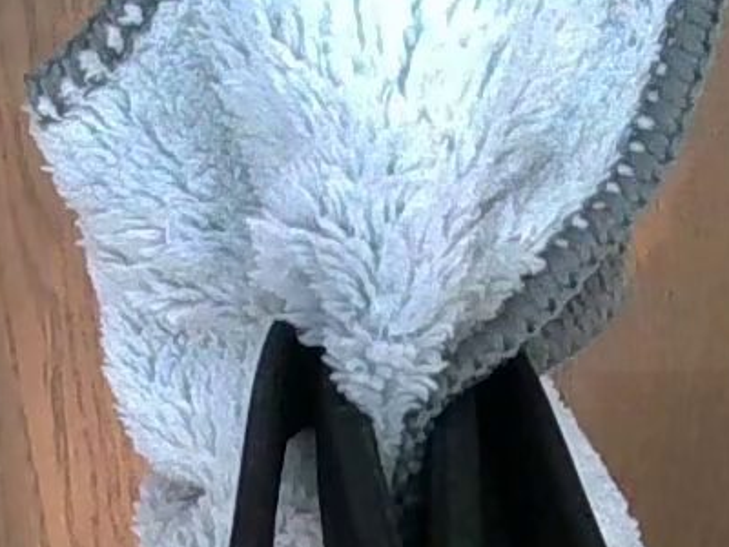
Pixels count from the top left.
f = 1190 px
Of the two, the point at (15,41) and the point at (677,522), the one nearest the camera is the point at (15,41).
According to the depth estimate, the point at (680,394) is 52 centimetres from the camera.
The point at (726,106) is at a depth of 48 centimetres.
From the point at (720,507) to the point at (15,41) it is 36 centimetres.
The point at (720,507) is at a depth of 54 centimetres.
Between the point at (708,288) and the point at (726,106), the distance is 8 centimetres.
